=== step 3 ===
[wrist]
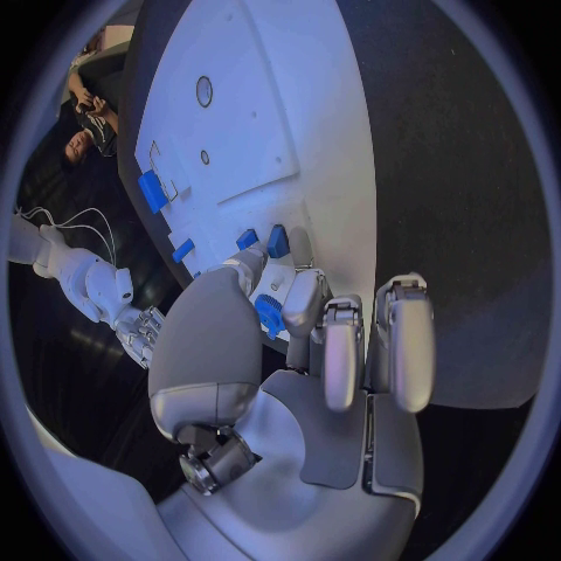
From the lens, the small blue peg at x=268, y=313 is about 21.5 cm away.
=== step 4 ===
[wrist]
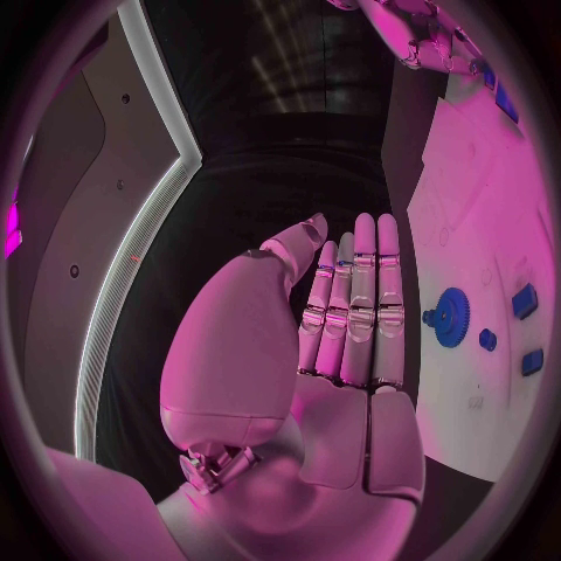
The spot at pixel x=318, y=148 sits 113.8 cm from the camera.
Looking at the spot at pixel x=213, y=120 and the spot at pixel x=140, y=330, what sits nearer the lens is the spot at pixel x=140, y=330.
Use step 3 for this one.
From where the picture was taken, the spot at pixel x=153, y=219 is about 35.4 cm away.
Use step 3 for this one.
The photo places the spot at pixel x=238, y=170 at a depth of 11.7 cm.
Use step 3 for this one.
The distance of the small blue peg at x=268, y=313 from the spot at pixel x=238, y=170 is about 14.8 cm.
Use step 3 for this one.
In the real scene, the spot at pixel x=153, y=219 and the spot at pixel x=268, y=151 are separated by 44.6 cm, point to point.
